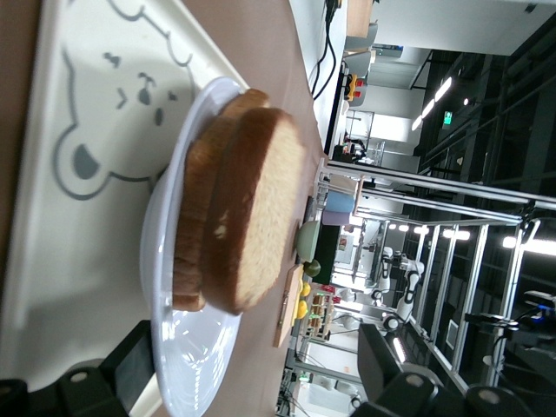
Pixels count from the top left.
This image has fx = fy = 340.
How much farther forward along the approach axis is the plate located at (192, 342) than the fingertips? Around 6.1 cm
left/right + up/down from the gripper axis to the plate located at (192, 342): Left: 5.0 cm / down: 3.2 cm
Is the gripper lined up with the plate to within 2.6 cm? No
